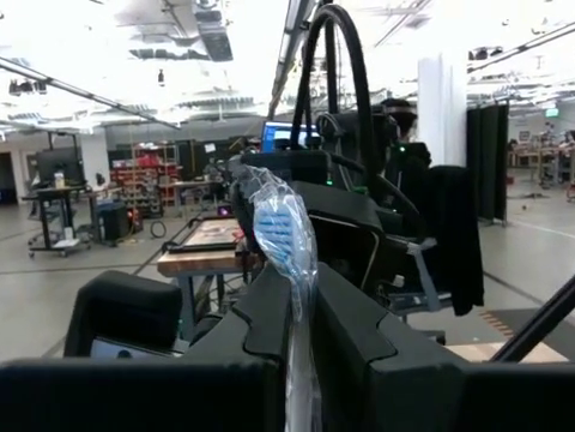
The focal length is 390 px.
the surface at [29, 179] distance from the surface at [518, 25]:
705 cm.
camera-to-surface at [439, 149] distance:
505 cm.
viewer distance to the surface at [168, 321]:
16 cm.
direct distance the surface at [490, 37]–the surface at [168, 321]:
632 cm.
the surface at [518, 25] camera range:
512 cm.
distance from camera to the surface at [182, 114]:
568 cm.
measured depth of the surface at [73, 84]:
529 cm.
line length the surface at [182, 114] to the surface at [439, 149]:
359 cm.
